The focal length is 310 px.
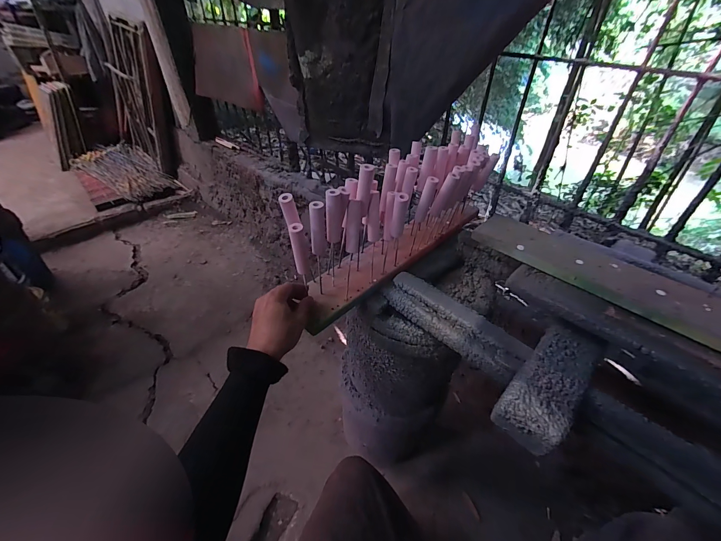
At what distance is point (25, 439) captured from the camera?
1.253m

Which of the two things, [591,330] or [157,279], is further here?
[157,279]

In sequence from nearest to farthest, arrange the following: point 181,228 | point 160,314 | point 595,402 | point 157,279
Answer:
1. point 595,402
2. point 160,314
3. point 157,279
4. point 181,228

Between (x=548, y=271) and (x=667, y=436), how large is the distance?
21.7 cm

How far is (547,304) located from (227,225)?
2244mm

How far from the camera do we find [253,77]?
5.289 feet

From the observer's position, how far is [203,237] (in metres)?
2.170

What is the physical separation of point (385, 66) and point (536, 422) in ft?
3.267

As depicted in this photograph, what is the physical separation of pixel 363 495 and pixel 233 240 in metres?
1.837

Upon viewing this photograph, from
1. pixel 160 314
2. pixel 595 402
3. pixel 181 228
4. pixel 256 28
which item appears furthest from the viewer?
pixel 181 228

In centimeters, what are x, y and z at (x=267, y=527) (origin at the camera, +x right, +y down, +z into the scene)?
(-27.7, 76.8, 94.1)

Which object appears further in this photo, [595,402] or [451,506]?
[451,506]

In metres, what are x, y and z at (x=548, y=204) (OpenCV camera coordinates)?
(0.558, -0.195, 0.933)

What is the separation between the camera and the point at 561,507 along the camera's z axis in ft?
3.429

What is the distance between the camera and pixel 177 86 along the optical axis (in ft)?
7.136

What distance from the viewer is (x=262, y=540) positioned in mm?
917

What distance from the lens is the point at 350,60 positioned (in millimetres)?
1120

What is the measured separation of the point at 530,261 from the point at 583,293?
7.7cm

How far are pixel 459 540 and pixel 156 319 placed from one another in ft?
5.077

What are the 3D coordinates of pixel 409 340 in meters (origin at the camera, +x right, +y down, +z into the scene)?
(0.087, 0.124, 0.558)

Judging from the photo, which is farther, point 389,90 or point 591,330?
point 389,90

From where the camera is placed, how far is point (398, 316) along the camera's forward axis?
572 millimetres

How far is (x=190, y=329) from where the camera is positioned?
150.1 cm
